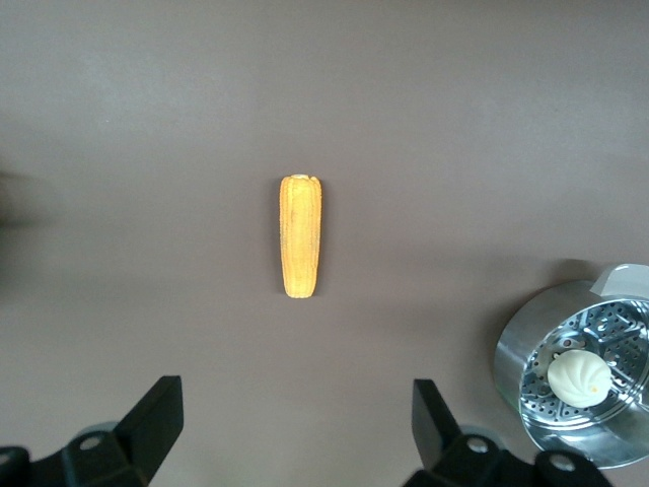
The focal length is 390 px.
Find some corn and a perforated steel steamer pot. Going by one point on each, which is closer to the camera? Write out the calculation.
Corn: at (300, 192), depth ≈ 45.9 cm
Perforated steel steamer pot: at (600, 317), depth ≈ 53.9 cm
Depths: 45.9 < 53.9
Closer to the camera: corn
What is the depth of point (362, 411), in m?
0.58
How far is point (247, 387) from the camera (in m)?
0.56
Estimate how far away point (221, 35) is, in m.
0.46
